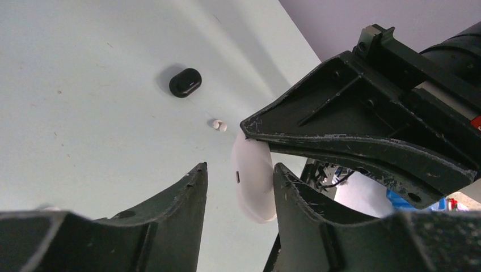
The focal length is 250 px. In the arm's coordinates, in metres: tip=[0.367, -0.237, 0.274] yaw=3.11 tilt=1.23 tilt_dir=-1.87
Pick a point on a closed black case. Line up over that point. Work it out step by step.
Closed black case: at (185, 82)
Spot straight below the gripper: (237, 168)
Gap right in the picture ≈ 0.061 m (measured parallel to the ground, though from here the point appears left of the landing spot)
Gap up in the picture ≈ 0.179 m
Picture right, in the arm's axes = (cos(yaw), sin(yaw)) = (cos(3.11), sin(3.11)) = (-1.000, 0.032)
Picture up, in the arm's axes = (-sin(yaw), cos(yaw)) = (-0.032, -1.000)
Move = gap right × picture right + gap up × picture up = 0.061 × (-1.000, 0.032) + 0.179 × (-0.032, -1.000) = (-0.067, -0.177) m
Goal = tip + move = (0.367, -0.237) + (-0.067, -0.177) = (0.300, -0.414) m
Distance to move = √((-0.067)² + (-0.177)²) = 0.189 m
Lined up already (within 0.02 m)? 0.189 ≥ 0.02, so no
